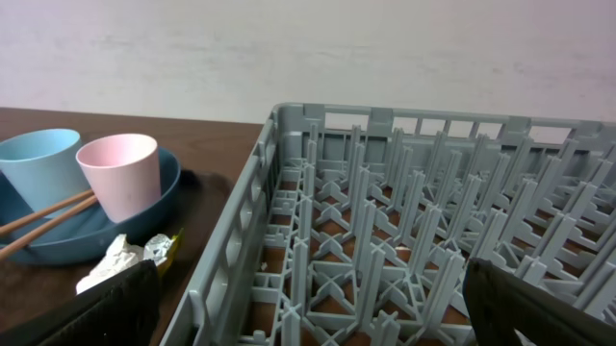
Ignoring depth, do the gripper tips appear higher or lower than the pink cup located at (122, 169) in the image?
lower
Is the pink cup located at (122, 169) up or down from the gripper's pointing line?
down
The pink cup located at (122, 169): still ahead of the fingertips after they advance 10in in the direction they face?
no
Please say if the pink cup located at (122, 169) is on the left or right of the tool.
left
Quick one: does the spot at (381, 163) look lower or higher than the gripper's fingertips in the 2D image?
higher
